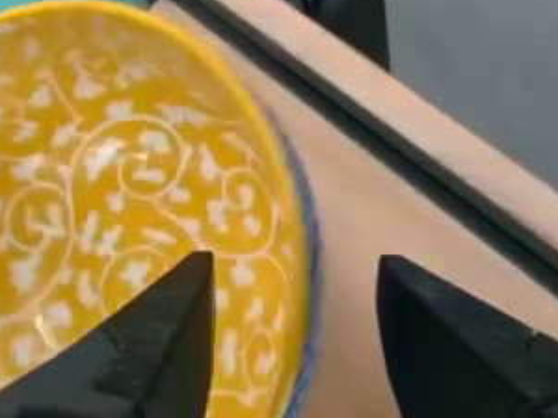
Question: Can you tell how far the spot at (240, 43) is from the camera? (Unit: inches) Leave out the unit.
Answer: 11.4

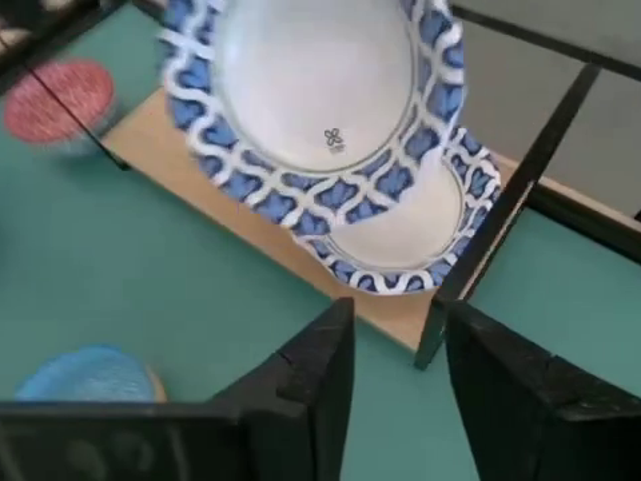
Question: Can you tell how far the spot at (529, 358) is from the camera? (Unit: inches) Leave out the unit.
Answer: 2.7

